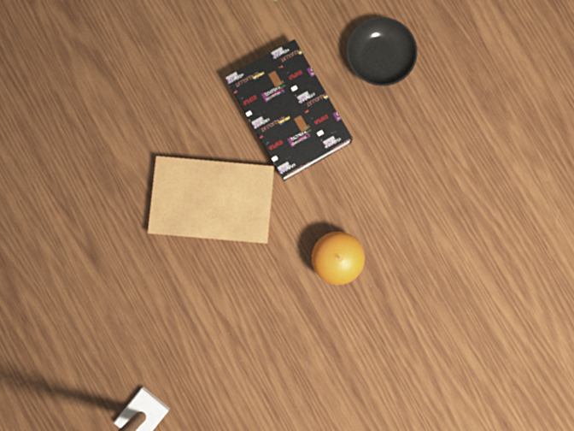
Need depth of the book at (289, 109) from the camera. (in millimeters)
Roughly 793 millimeters.
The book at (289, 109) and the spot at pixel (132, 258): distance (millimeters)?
Roughly 325 millimeters.
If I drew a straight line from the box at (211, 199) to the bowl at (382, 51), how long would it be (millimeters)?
Roughly 351 millimeters.
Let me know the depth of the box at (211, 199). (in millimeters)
Roughly 800 millimeters.
